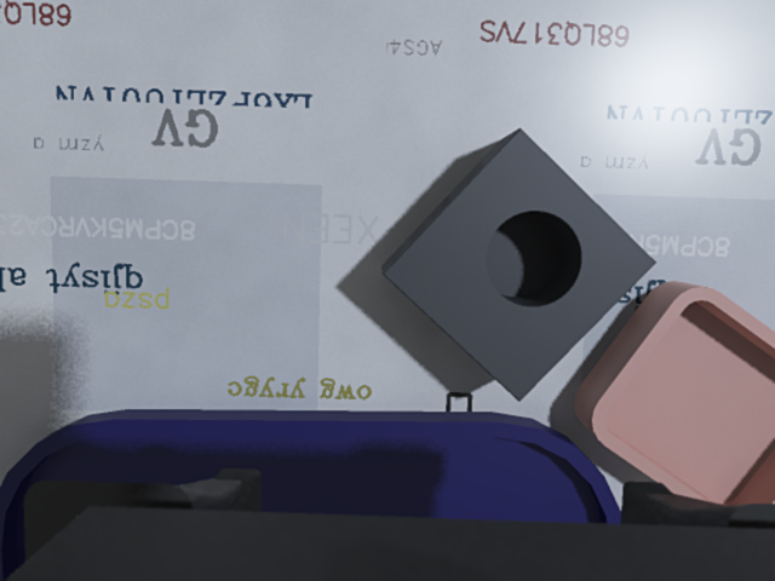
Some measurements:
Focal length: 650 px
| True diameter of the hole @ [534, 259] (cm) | 3 centimeters |
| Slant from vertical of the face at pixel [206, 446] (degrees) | 90 deg |
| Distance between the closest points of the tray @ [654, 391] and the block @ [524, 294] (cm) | 2 centimeters |
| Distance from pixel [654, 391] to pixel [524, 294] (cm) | 6 centimeters |
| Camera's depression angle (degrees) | 83 deg |
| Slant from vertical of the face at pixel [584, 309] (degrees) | 90 deg |
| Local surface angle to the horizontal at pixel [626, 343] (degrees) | 90 deg |
